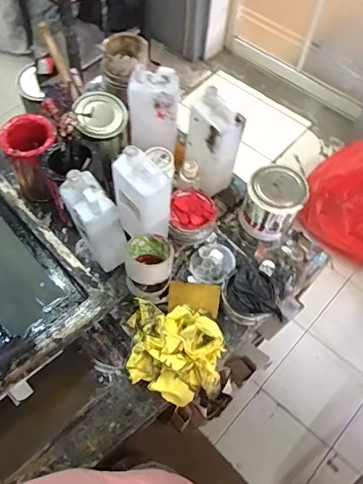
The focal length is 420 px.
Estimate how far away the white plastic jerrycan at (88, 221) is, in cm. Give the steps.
Edge pixels: (70, 171), (122, 264)
True size: about 18.8 cm
Size in the image = sqrt((122 - 70)^2 + (264 - 171)^2) = 107 px
Distance = focal length * true size / size in the image = 420 * 18.8 / 107 = 73.8 cm
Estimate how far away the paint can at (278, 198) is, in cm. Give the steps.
Edge pixels: (289, 167), (253, 237)
True size: about 14.9 cm
Size in the image = sqrt((289 - 253)^2 + (237 - 167)^2) = 79 px
Distance = focal length * true size / size in the image = 420 * 14.9 / 79 = 79.2 cm
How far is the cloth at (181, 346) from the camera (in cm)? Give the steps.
Edge pixels: (180, 305), (180, 407)
True size: about 18.0 cm
Size in the image = 407 - 305 = 102 px
Distance = focal length * true size / size in the image = 420 * 18.0 / 102 = 74.1 cm
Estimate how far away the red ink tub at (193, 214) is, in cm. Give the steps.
Edge pixels: (191, 189), (191, 244)
True size: about 11.2 cm
Size in the image = 244 - 189 = 55 px
Distance = focal length * true size / size in the image = 420 * 11.2 / 55 = 85.5 cm
